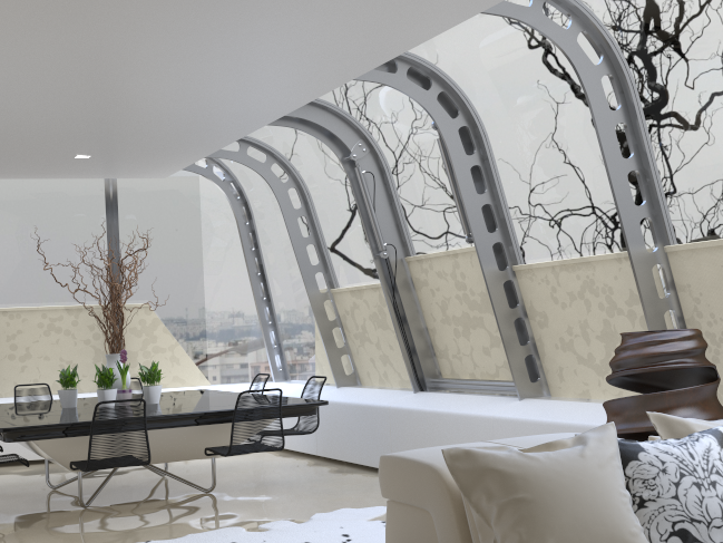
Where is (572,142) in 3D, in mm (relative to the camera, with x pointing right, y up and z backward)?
(1392, 851, -6558)

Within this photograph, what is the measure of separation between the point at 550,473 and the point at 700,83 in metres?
3.34

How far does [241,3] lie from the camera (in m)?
4.87

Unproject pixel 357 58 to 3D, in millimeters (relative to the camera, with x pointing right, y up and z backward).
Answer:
(-24, 1248, -5900)

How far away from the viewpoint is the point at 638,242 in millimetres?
5988

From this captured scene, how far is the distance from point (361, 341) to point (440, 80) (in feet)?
11.2

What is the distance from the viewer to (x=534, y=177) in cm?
699

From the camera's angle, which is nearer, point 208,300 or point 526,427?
point 526,427

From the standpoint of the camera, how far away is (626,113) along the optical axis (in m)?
6.01

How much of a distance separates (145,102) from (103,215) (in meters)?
4.56

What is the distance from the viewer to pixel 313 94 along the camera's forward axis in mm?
6729

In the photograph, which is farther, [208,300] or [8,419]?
[208,300]

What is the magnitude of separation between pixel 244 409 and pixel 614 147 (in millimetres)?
3119

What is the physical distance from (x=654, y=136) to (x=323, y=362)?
5.63 m

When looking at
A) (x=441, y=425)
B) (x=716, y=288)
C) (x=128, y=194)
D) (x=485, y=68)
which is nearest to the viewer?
(x=716, y=288)

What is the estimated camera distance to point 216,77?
6203mm

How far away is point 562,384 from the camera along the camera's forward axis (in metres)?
7.30

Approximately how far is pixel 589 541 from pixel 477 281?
5044 mm

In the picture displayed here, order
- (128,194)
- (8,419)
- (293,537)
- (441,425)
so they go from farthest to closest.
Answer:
(128,194) → (441,425) → (8,419) → (293,537)

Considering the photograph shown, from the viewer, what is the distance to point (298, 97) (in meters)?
6.81

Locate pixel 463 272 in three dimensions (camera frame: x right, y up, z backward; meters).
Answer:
(0.83, -0.01, -7.96)

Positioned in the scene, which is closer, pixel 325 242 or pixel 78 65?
pixel 78 65

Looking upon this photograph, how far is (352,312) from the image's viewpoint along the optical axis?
388 inches
